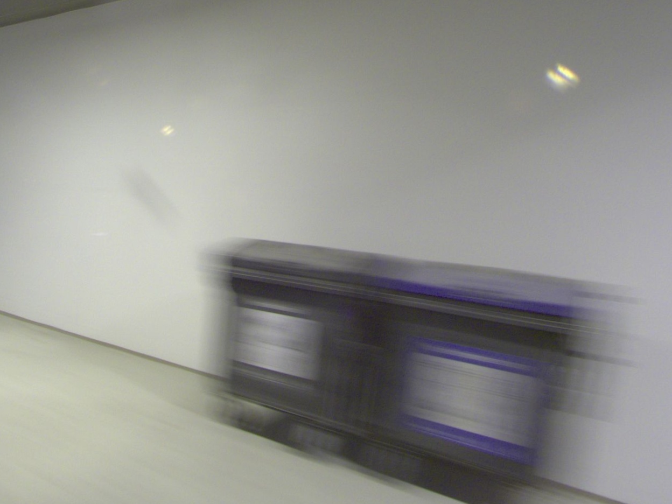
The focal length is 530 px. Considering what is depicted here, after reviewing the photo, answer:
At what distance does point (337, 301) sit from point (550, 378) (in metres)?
1.34

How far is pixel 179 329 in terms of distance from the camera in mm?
5769

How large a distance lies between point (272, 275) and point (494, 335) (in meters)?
1.53

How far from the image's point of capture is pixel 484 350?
10.9 feet

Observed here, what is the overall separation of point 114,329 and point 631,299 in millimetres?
5271

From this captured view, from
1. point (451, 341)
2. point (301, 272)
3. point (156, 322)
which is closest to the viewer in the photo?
point (451, 341)

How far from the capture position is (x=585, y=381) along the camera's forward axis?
3548mm

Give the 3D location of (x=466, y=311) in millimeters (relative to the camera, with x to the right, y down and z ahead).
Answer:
(776, 348, 3339)

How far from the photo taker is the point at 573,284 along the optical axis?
3.46 metres

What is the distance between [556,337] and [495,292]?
0.41m

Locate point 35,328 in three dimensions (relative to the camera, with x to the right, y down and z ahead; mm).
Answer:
(-4075, 997, 6766)

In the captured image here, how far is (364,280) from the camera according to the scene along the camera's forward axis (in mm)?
3631

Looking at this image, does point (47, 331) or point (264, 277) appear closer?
point (264, 277)

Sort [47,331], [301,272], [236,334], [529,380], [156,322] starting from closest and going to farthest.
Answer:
1. [529,380]
2. [301,272]
3. [236,334]
4. [156,322]
5. [47,331]

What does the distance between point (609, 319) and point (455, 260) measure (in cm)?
115

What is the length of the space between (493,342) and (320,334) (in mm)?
1097

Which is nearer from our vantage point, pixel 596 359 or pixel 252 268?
pixel 596 359

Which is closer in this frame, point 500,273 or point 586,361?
point 586,361

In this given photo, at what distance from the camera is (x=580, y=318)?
3.13 metres

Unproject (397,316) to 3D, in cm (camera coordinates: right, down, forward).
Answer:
(39, 41, 357)

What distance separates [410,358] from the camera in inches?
138

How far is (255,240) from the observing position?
14.5 ft

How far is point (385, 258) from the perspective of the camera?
15.8 feet
